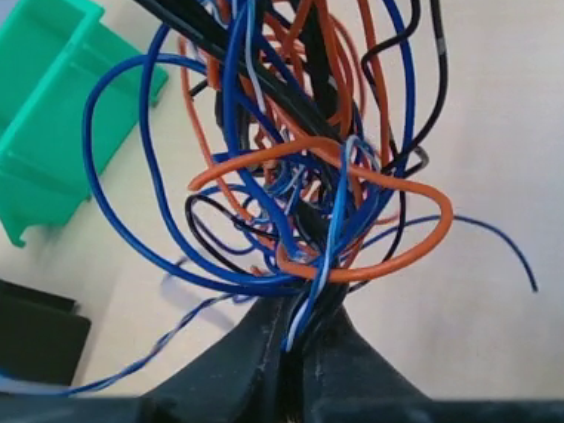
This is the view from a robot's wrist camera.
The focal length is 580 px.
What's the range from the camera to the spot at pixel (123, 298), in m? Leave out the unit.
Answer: 0.394
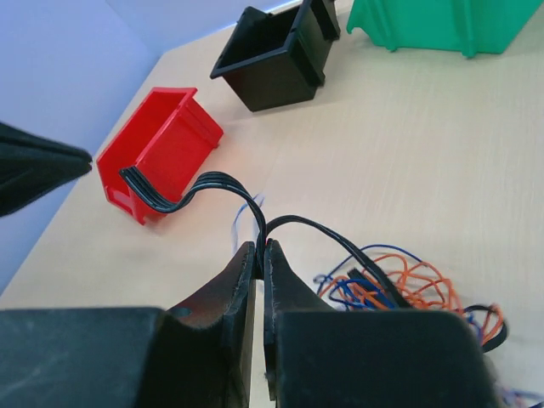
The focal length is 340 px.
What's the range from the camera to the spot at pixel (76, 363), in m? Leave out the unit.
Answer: 0.031
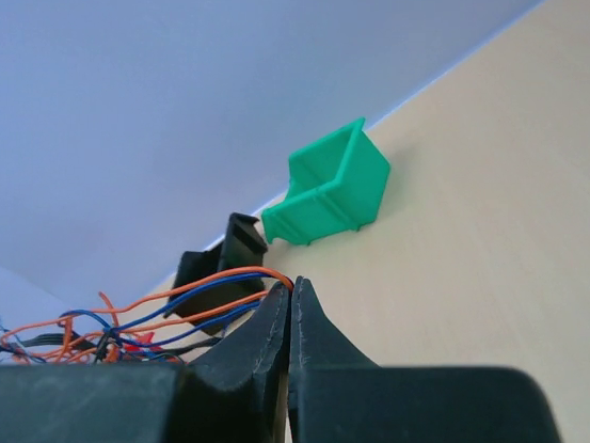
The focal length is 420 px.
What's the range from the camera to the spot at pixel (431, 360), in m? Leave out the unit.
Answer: 0.329
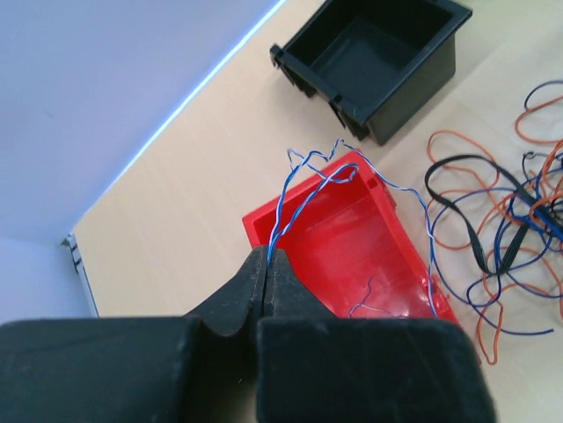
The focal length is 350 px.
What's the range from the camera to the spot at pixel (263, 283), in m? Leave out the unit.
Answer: 0.101
